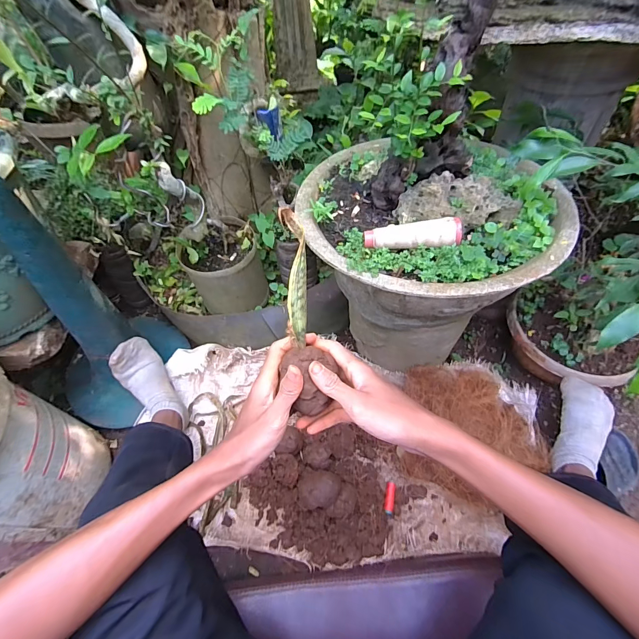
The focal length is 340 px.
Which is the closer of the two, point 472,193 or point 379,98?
point 379,98

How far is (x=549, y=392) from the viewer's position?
76.4 cm

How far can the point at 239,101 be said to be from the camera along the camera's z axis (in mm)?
492

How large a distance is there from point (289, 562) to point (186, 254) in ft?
1.968

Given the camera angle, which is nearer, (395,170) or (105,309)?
(395,170)

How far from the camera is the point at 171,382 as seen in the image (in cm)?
76.2

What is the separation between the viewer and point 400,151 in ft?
1.389

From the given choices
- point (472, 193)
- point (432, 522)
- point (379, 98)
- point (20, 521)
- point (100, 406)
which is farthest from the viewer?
point (100, 406)

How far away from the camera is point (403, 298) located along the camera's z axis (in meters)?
0.438

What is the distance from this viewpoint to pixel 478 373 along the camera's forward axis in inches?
26.99

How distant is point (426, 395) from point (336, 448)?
0.703ft

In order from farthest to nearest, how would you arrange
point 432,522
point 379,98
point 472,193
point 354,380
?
point 432,522 → point 472,193 → point 379,98 → point 354,380

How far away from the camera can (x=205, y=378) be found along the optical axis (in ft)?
2.625

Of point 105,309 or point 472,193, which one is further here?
point 105,309

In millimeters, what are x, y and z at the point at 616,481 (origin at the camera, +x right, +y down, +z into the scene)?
(533, 289, 610)

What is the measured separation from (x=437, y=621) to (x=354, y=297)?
1.583 feet

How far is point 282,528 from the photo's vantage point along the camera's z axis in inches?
25.19

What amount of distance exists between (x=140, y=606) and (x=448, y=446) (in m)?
0.302

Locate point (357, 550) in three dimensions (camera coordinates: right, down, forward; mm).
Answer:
(68, 408, 602)

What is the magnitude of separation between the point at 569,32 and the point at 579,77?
0.510 feet

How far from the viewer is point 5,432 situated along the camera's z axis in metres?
0.463

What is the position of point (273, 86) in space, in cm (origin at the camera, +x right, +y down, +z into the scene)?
(-9.5, -48.1, 70.3)

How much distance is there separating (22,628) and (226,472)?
161mm
